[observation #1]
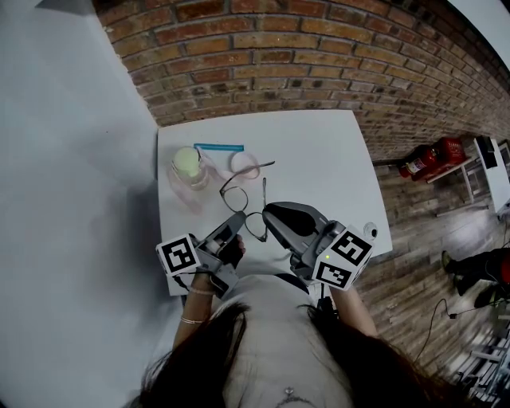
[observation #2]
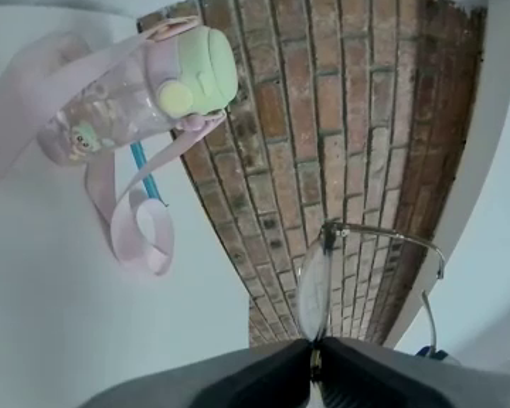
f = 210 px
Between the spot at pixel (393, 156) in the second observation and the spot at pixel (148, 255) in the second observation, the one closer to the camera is the spot at pixel (148, 255) in the second observation.
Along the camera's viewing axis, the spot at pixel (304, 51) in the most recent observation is 363 millimeters out.
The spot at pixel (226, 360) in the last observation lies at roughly 69 millimeters from the camera.
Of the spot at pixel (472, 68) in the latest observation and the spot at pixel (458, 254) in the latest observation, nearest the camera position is the spot at pixel (472, 68) in the latest observation.
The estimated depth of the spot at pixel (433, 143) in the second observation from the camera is 430 millimeters.
